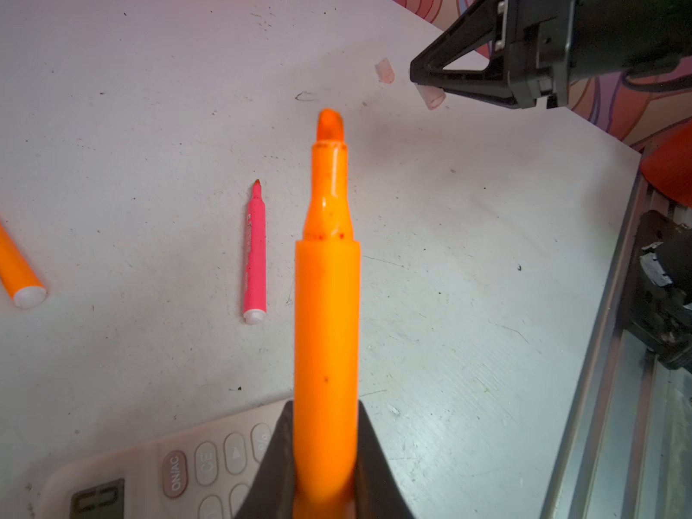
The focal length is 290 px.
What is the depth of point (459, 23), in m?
0.20
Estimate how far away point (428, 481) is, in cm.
17.9
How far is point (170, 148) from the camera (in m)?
0.27
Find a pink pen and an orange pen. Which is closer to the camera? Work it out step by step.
Pink pen: at (255, 222), depth: about 23.3 cm
Orange pen: at (27, 293), depth: about 17.8 cm
Compare the depths: 17.8 < 23.3
Closer: orange pen
